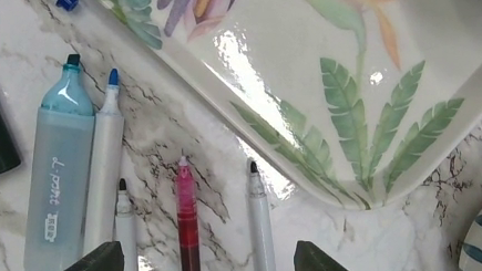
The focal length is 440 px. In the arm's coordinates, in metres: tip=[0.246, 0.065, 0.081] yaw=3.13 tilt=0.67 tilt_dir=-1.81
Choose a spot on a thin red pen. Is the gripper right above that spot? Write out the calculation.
Thin red pen: at (184, 180)
Where the gripper would land: (190, 208)
Gap right in the image ≈ -0.002 m
Gap up in the image ≈ 0.013 m
Image right, in the arm's axes = (cos(yaw), sin(yaw)) = (cos(3.13), sin(3.13)) = (-1.000, 0.012)
Image up, in the arm's axes = (-sin(yaw), cos(yaw)) = (-0.012, -1.000)
Move = gap right × image right + gap up × image up = -0.002 × (-1.000, 0.012) + 0.013 × (-0.012, -1.000) = (0.002, -0.013) m
New position = tip + move = (0.246, 0.065) + (0.002, -0.013) = (0.248, 0.052) m
Distance to move = √(0.002² + (-0.013)²) = 0.013 m
Lined up (within 0.02 m)? 0.013 < 0.02, so yes
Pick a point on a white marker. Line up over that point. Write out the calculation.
White marker: at (263, 247)
Where the gripper would land: (190, 208)
Gap right in the image ≈ 0.037 m
Gap up in the image ≈ -0.024 m
Image right, in the arm's axes = (cos(yaw), sin(yaw)) = (cos(3.13), sin(3.13)) = (-1.000, 0.012)
Image up, in the arm's axes = (-sin(yaw), cos(yaw)) = (-0.012, -1.000)
Move = gap right × image right + gap up × image up = 0.037 × (-1.000, 0.012) + (-0.024) × (-0.012, -1.000) = (-0.037, 0.024) m
New position = tip + move = (0.246, 0.065) + (-0.037, 0.024) = (0.209, 0.089) m
Distance to move = √((-0.037)² + 0.024²) = 0.044 m
Lined up to begin with (within 0.02 m)? 0.044 ≥ 0.02, so no
